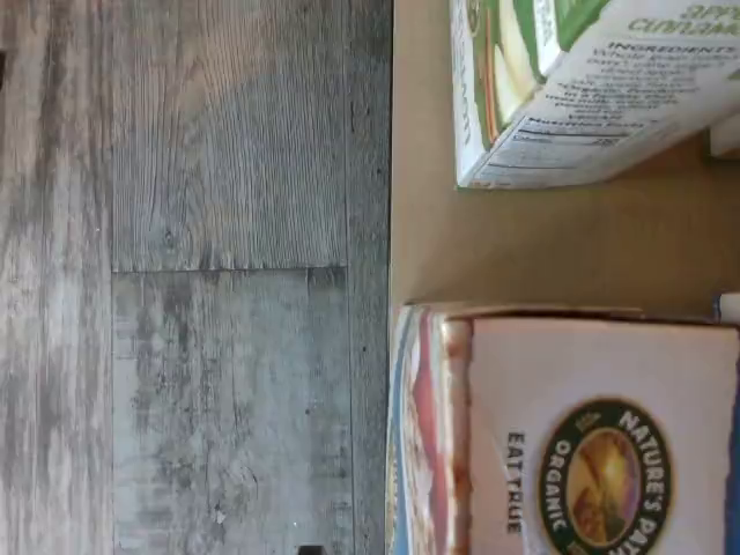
- How far is the spot at pixel (227, 169) from me, looking through this camera?
- 39.5 cm.
- Which of the spot at pixel (511, 86) or the spot at pixel (57, 78) is the shorter distance from the camera?
- The spot at pixel (511, 86).
- Checking: how far is the spot at pixel (673, 222) from the spot at pixel (436, 27)?
- 13.6 cm.
- What's the range from the camera to the spot at pixel (332, 177)?
- 39.3 cm.
- Let me know how far beyond the spot at pixel (436, 27) the spot at pixel (252, 327) sits along the viewing direction.
- 7.8 cm.
